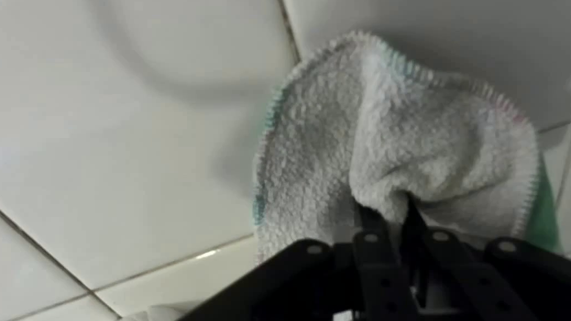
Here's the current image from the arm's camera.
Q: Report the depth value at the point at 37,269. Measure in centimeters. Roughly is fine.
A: Somewhere near 16 cm.
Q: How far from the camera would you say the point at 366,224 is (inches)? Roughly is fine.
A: That's 5 in.
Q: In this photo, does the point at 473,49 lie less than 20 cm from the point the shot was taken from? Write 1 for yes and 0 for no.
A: 1
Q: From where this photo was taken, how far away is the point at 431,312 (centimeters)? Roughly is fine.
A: Somewhere near 9 cm.
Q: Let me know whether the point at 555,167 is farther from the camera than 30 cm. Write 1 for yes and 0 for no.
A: 0
